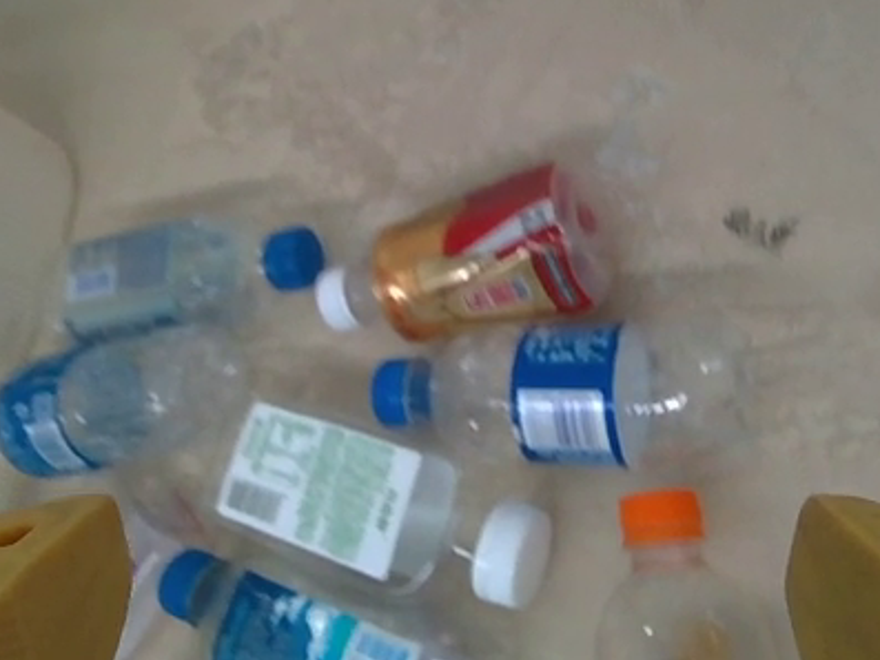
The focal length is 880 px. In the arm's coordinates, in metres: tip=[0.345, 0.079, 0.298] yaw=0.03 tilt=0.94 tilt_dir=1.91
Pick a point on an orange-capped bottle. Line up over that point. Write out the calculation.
Orange-capped bottle: pixel (686, 641)
Where the gripper would land: (750, 578)
Offset right in the picture ≈ -0.020 m
Offset up in the picture ≈ -0.020 m
Picture right, in the arm's axes = (cos(yaw), sin(yaw)) = (cos(0.03), sin(0.03)) = (1.000, 0.030)
Picture up, in the arm's axes = (-sin(yaw), cos(yaw)) = (-0.030, 1.000)
Move = offset right × picture right + offset up × picture up = -0.020 × (1.000, 0.030) + (-0.020) × (-0.030, 1.000) = (-0.019, -0.021) m
Goal = tip + move = (0.345, 0.079) + (-0.019, -0.021) = (0.326, 0.058) m
Length of the move = √((-0.019)² + (-0.021)²) = 0.028 m
Lined up before the move (within 0.02 m)? 0.028 ≥ 0.02, so no
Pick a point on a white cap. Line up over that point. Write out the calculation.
White cap: pixel (513, 545)
Where the gripper would land: (750, 578)
Offset right in the picture ≈ -0.083 m
Offset up in the picture ≈ 0.011 m
Picture right, in the arm's axes = (cos(yaw), sin(yaw)) = (cos(0.03), sin(0.03)) = (1.000, 0.030)
Picture up, in the arm's axes = (-sin(yaw), cos(yaw)) = (-0.030, 1.000)
Move = offset right × picture right + offset up × picture up = -0.083 × (1.000, 0.030) + 0.011 × (-0.030, 1.000) = (-0.083, 0.009) m
Goal = tip + move = (0.345, 0.079) + (-0.083, 0.009) = (0.262, 0.088) m
Length of the move = √((-0.083)² + 0.009²) = 0.083 m
Lined up before the move (within 0.02 m)? 0.083 ≥ 0.02, so no
